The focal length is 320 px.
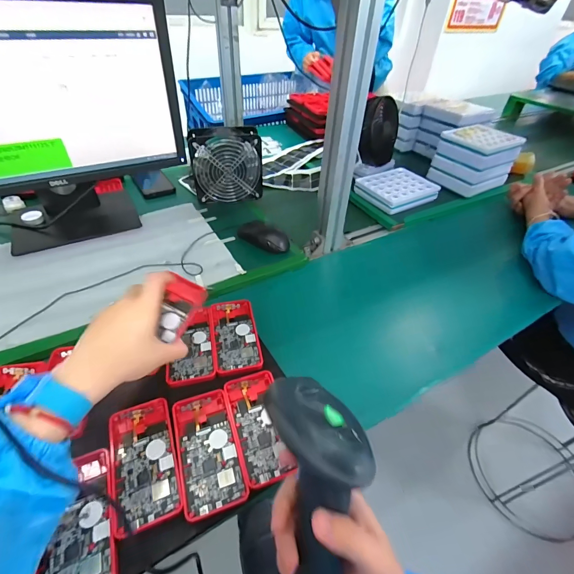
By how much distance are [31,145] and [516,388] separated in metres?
1.58

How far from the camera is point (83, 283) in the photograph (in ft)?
1.75

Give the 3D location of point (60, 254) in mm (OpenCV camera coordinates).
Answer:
(-414, -60, 581)

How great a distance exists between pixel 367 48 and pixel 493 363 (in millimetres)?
1224

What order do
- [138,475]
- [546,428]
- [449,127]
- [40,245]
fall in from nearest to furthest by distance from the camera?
[138,475] < [40,245] < [449,127] < [546,428]

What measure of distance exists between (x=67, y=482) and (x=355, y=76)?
53.9 centimetres

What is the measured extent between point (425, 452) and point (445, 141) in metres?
1.08

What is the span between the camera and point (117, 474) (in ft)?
1.05

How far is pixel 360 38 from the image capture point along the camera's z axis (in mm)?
402

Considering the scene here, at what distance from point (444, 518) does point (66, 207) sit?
1.48 meters

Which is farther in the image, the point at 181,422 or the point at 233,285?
the point at 233,285

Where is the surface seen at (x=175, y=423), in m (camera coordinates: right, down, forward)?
(-0.125, 0.154, 0.359)

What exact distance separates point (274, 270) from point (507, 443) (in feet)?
4.13

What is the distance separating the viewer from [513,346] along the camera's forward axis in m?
0.85

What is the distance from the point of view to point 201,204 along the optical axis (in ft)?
2.38

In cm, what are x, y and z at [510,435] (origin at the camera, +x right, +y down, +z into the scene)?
(85.9, 57.0, 122.5)

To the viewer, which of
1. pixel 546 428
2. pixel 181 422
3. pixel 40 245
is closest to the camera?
pixel 181 422

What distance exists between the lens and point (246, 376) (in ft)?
1.33

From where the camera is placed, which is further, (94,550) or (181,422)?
(181,422)

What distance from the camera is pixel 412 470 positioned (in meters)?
1.21

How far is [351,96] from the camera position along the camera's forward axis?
448 millimetres

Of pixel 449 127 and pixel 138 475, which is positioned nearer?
pixel 138 475

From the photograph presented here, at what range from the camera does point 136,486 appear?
31.4cm
